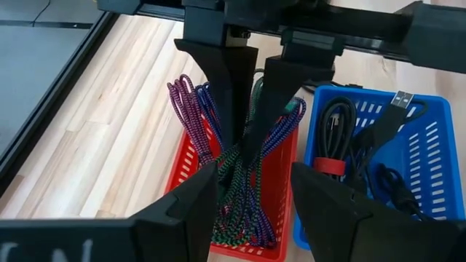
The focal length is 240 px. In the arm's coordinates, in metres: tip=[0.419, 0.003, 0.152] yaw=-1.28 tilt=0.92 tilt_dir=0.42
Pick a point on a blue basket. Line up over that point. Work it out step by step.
Blue basket: pixel (429, 152)
Where the gripper would land: (269, 225)
Gap right in the picture ≈ 0.148 m
Gap up in the picture ≈ 0.054 m
Picture right, in the arm's axes = (cos(yaw), sin(yaw)) = (cos(-1.28), sin(-1.28)) = (0.287, -0.958)
Picture up, in the arm's axes = (-sin(yaw), cos(yaw)) = (0.958, 0.287)
Move = gap right × picture right + gap up × picture up = 0.148 × (0.287, -0.958) + 0.054 × (0.958, 0.287) = (0.094, -0.126) m
Goal = tip + move = (0.419, 0.003) + (0.094, -0.126) = (0.513, -0.123) m
Distance to move = √(0.094² + (-0.126)²) = 0.157 m
Already lined up (within 0.02 m)? 0.157 ≥ 0.02, so no
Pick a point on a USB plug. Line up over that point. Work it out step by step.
USB plug: pixel (400, 100)
Where the gripper would land: (269, 225)
Gap right in the picture ≈ 0.114 m
Gap up in the picture ≈ 0.080 m
Picture right, in the arm's axes = (cos(yaw), sin(yaw)) = (cos(-1.28), sin(-1.28)) = (0.287, -0.958)
Picture up, in the arm's axes = (-sin(yaw), cos(yaw)) = (0.958, 0.287)
Move = gap right × picture right + gap up × picture up = 0.114 × (0.287, -0.958) + 0.080 × (0.958, 0.287) = (0.109, -0.086) m
Goal = tip + move = (0.419, 0.003) + (0.109, -0.086) = (0.528, -0.083) m
Distance to move = √(0.109² + (-0.086)²) = 0.139 m
Already lined up (within 0.02 m)? 0.139 ≥ 0.02, so no
